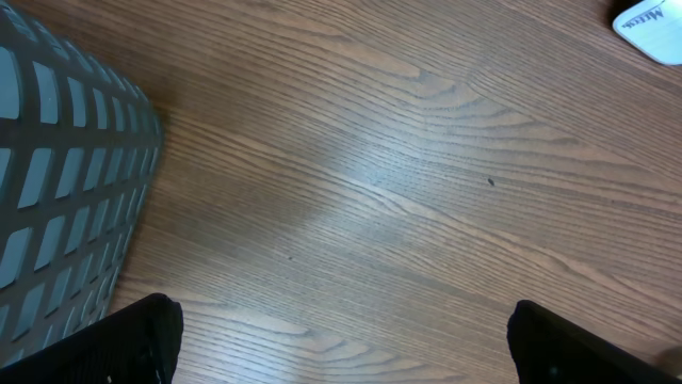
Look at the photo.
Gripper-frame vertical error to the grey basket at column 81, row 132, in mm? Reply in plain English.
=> For the arm to point straight at the grey basket, its up/down shift in the gripper's own frame is 26 mm up.
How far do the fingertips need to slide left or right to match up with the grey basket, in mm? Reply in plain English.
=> The arm's lateral step to align the jaws with the grey basket is 124 mm to the left.
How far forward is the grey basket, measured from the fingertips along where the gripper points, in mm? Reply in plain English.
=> Along the gripper's pointing direction, the grey basket lies ahead of the fingertips by 88 mm.
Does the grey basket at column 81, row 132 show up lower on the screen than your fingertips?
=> No.
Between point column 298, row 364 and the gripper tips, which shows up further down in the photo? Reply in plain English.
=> Point column 298, row 364 is further down in the photo.
